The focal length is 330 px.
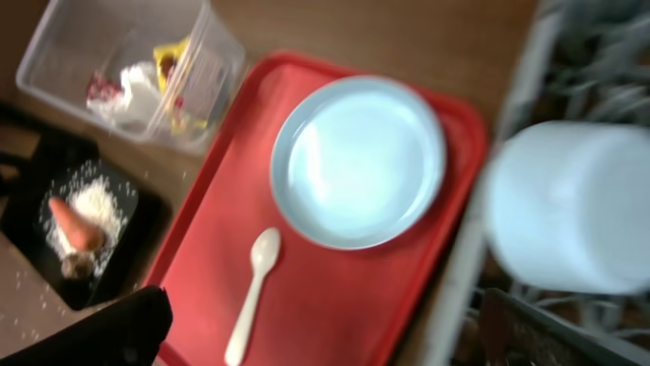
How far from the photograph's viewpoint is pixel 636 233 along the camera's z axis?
0.19 meters

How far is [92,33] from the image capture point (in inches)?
21.30

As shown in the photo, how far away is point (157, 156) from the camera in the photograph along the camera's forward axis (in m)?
0.48

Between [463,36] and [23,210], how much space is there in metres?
0.70

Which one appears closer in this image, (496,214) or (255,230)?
(496,214)

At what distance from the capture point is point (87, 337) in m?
0.06

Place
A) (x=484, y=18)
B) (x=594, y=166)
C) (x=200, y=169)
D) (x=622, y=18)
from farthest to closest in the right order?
1. (x=200, y=169)
2. (x=484, y=18)
3. (x=622, y=18)
4. (x=594, y=166)

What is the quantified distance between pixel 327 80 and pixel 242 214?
19.2 centimetres

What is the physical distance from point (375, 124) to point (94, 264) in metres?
0.44

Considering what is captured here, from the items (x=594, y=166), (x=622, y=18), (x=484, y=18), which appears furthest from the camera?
(x=484, y=18)

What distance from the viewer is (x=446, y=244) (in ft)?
1.01

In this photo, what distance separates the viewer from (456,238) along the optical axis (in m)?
0.31

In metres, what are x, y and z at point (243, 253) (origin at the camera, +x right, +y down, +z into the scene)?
(-0.093, 0.085, 0.391)

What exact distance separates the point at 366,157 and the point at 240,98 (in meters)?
0.19

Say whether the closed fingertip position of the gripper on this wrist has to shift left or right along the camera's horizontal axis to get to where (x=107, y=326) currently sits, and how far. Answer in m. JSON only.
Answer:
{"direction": "left", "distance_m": 0.045}

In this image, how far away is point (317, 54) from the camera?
0.41 metres

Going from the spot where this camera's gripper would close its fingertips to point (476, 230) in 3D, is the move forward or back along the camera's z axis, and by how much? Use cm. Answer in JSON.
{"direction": "forward", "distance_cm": 13.2}

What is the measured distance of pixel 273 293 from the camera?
1.203 ft

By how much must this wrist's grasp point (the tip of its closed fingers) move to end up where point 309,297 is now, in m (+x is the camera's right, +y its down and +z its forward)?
(-0.013, 0.088, 0.257)

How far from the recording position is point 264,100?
1.399 ft

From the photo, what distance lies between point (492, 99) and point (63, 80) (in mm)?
636

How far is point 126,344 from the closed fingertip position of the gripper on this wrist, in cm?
4.9

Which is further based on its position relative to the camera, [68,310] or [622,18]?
[68,310]

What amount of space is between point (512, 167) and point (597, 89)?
0.16m

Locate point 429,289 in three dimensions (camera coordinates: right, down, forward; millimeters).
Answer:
(102, 102, 313)

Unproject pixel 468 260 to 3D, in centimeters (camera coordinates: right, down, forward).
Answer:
(9.9, 5.3, 22.1)
